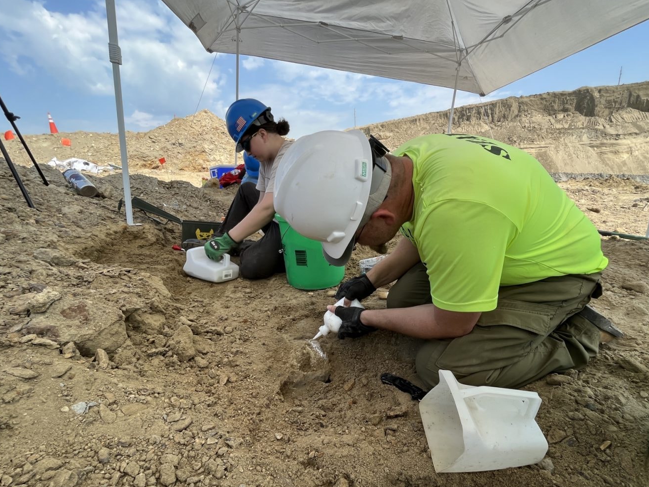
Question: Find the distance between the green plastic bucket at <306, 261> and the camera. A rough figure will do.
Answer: roughly 1.9 metres

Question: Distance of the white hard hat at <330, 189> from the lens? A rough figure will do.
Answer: roughly 1.0 metres

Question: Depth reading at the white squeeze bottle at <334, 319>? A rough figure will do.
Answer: roughly 1.4 metres

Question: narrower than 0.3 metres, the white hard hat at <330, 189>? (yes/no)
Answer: yes

